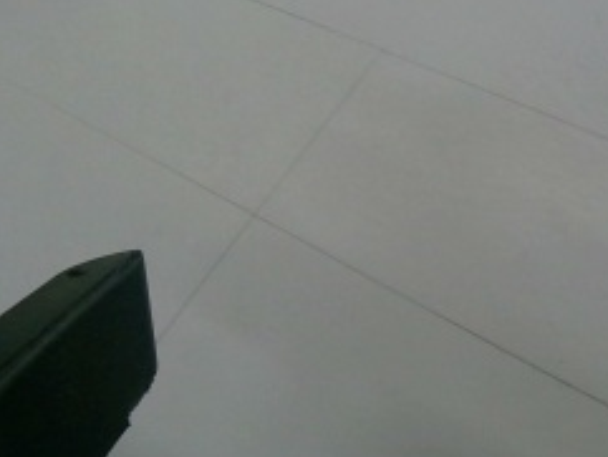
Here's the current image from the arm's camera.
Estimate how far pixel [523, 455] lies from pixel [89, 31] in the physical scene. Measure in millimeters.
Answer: Roughly 259mm.
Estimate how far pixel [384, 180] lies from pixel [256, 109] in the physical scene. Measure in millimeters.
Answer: Roughly 65mm.
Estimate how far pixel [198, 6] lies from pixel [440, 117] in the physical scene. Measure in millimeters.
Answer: Roughly 132mm.
